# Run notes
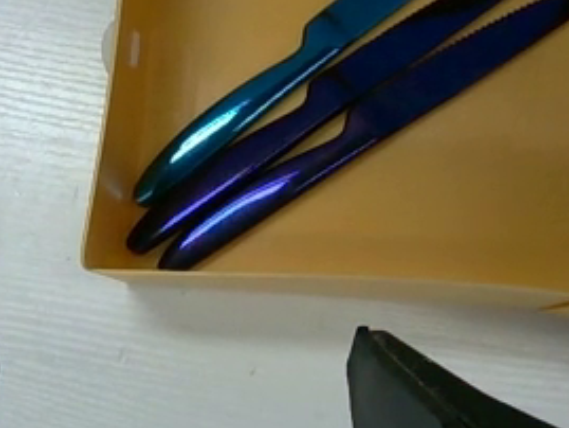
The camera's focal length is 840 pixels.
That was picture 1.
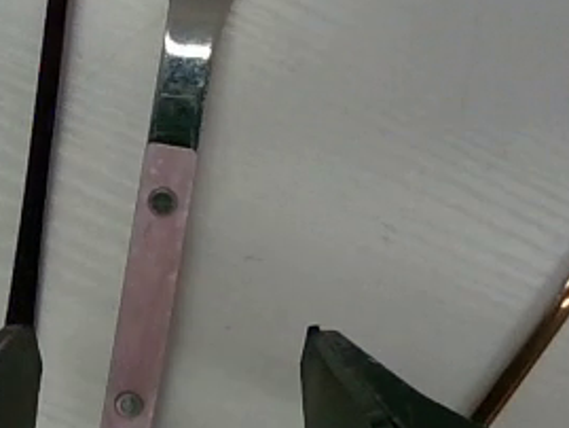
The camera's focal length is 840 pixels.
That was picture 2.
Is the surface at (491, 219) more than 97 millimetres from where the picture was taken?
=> yes
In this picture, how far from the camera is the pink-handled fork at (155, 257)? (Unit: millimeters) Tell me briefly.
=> Depth: 182 millimetres.
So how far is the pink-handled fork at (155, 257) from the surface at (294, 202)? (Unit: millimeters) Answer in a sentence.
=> It's about 33 millimetres.
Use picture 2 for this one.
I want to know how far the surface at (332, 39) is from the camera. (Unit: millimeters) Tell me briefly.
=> Roughly 185 millimetres.
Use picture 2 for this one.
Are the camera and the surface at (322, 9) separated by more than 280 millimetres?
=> no
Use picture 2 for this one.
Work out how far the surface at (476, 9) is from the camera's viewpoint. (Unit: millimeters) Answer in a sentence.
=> It's 186 millimetres away.
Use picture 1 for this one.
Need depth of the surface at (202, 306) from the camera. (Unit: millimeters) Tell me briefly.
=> Around 346 millimetres.
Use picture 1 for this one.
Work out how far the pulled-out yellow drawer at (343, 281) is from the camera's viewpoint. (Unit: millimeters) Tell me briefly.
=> Maybe 326 millimetres.
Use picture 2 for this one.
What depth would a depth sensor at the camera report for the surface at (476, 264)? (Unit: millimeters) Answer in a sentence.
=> That's 192 millimetres.
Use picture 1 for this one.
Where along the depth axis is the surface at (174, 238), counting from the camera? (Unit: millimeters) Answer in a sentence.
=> Its depth is about 349 millimetres.
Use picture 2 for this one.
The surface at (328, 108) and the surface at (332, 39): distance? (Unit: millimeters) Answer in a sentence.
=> The distance is about 15 millimetres.
